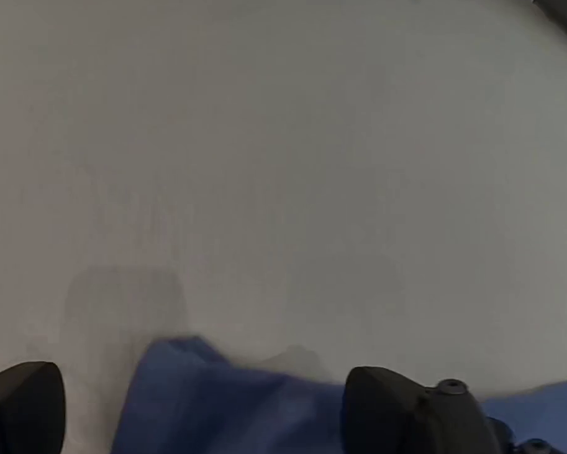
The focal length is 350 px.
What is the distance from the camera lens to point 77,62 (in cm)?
22.2

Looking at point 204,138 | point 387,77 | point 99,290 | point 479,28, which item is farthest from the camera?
point 479,28

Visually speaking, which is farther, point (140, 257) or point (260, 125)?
point (260, 125)

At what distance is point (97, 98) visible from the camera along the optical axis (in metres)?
0.202

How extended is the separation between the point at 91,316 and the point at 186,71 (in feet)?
0.609

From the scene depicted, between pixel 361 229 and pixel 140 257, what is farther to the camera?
pixel 361 229

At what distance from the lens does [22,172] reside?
0.518 feet

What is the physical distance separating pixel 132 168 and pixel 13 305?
0.095 metres

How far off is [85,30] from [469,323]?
1.195 feet

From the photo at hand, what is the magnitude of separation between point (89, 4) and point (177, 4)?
0.321ft

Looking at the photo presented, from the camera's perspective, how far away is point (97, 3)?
287 mm

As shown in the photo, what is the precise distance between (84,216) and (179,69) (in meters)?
0.139

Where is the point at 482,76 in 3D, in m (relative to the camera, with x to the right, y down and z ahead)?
(0.232, -0.160, 0.342)

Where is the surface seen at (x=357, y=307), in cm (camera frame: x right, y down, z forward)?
(3.5, 3.7, 16.0)

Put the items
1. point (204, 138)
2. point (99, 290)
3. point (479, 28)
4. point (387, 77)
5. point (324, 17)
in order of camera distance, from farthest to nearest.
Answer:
1. point (479, 28)
2. point (324, 17)
3. point (387, 77)
4. point (204, 138)
5. point (99, 290)

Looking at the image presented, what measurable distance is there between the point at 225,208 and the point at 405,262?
0.098 m

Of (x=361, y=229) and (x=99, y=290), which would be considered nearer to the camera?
(x=99, y=290)

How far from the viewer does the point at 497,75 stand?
359mm

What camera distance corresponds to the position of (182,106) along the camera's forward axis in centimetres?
21.2

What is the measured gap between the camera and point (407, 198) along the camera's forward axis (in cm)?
20.6

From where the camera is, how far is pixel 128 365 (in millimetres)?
123

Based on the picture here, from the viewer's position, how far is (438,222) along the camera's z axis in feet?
0.660

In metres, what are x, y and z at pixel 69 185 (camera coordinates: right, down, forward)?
(-0.111, -0.021, 0.161)
